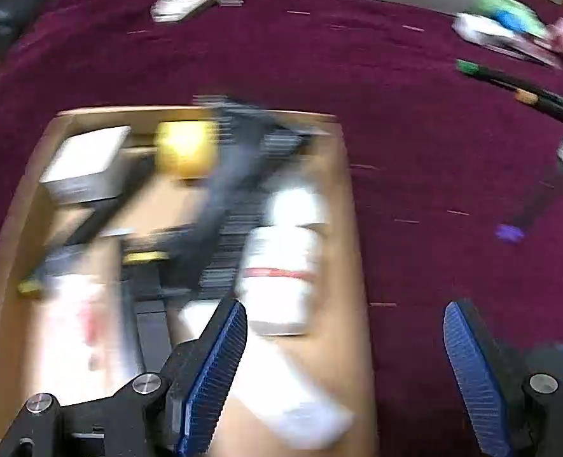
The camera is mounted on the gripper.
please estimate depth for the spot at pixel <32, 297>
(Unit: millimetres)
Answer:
Roughly 216 millimetres.
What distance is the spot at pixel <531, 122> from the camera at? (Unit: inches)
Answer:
Roughly 13.8 inches.
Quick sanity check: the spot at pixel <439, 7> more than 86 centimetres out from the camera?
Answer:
No.
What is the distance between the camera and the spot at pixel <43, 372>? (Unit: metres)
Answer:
Roughly 0.198 metres.
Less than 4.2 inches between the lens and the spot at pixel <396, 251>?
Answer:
No.
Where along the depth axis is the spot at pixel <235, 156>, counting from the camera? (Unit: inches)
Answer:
Roughly 8.2 inches.
